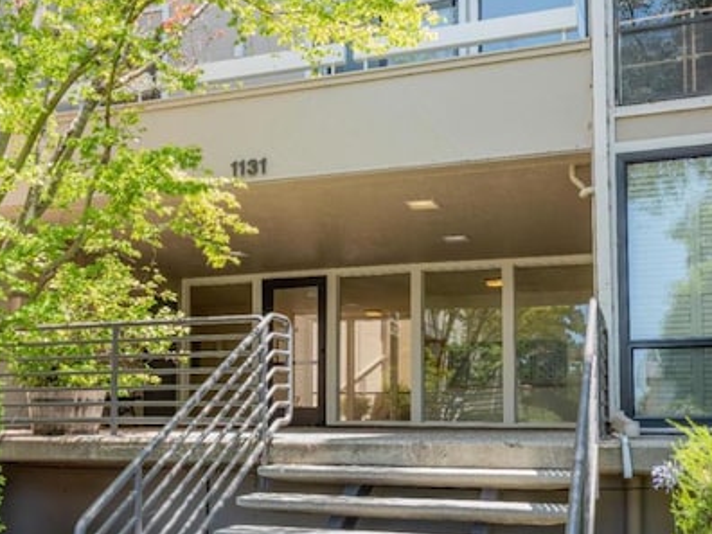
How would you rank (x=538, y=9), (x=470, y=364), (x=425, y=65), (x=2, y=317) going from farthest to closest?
(x=470, y=364), (x=538, y=9), (x=425, y=65), (x=2, y=317)

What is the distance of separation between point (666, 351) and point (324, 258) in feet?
20.1

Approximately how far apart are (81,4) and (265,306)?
7273 mm

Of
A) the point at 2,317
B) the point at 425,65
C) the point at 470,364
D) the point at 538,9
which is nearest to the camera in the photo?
the point at 2,317

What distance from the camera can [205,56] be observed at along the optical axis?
1015 cm

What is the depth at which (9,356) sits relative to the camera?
24.5ft

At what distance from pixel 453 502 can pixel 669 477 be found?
118 cm

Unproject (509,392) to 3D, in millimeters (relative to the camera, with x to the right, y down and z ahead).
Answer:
(1964, 1616, 11925)

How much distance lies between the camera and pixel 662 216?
254 inches

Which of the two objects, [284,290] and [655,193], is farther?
[284,290]

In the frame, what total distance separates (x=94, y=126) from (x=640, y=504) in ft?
14.8

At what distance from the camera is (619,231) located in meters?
6.45

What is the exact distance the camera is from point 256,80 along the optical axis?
9.00 metres

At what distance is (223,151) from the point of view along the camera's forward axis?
26.7 feet

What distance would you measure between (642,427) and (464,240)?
4819mm

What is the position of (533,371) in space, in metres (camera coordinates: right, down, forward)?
(2.26, 1.33, 11.91)

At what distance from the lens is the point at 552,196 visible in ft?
28.6

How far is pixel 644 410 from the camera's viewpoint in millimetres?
6326

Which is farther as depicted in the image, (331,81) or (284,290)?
(284,290)

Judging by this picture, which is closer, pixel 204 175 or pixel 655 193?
pixel 655 193

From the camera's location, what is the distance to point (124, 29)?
595 cm

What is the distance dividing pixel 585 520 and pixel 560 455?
6.11 feet

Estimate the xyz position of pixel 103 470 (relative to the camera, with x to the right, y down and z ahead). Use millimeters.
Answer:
(-1943, 1563, 6909)
